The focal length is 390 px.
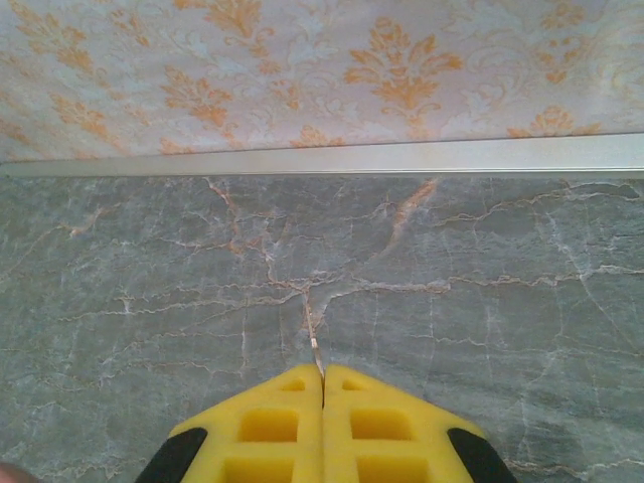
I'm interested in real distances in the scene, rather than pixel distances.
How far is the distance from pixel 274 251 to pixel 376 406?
0.161 metres

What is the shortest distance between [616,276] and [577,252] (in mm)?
16

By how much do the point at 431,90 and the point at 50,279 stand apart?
1.021 feet

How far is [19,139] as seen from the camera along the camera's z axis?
1.375 ft

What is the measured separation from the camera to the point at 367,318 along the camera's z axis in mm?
183

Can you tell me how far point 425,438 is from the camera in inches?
2.40

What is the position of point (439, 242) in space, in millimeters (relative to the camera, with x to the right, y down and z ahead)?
(53, 2, 186)

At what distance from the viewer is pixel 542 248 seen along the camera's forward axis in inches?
6.50

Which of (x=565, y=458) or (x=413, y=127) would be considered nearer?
(x=565, y=458)

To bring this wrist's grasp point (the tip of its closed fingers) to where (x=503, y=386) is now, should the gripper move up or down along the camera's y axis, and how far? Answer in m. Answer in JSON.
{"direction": "down", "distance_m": 0.021}

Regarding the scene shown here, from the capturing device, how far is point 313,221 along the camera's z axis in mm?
223

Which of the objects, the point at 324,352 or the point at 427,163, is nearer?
the point at 324,352

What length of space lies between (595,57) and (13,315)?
40.9cm

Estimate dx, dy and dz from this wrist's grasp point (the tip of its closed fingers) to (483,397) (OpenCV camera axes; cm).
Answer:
(6.0, 2.6, 5.6)

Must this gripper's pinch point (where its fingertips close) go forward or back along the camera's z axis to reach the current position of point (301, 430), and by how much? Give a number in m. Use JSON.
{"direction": "back", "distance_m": 0.030}

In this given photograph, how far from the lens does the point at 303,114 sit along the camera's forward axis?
0.245 metres

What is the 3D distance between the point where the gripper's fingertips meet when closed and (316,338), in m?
0.098

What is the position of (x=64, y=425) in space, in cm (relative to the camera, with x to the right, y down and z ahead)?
(-15.6, 11.2, 23.3)

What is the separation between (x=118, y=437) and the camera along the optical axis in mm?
212

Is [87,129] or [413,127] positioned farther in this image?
[87,129]

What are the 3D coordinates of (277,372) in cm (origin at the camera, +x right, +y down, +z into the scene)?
(-2.4, 6.5, 19.0)

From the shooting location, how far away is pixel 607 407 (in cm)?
13.3

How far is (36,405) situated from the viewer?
0.250m

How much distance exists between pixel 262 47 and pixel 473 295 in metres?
0.163

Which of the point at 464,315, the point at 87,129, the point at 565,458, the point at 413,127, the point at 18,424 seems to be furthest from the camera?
the point at 87,129

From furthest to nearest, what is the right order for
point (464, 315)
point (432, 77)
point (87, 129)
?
point (87, 129)
point (432, 77)
point (464, 315)

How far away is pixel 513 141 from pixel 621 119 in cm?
4.6
